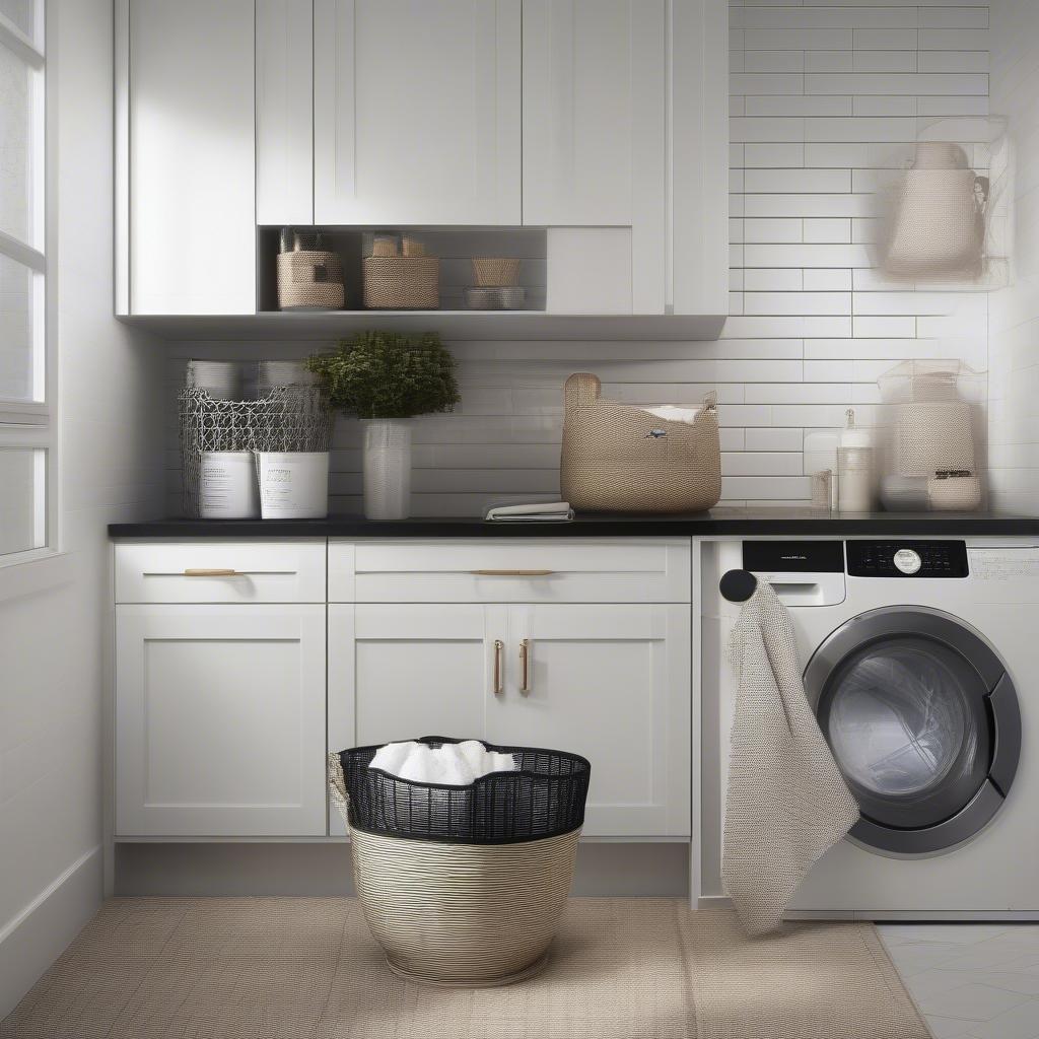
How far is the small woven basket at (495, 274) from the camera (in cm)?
272.3
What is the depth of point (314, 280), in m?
2.713
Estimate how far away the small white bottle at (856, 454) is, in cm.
302.5
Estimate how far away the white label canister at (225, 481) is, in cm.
272.1
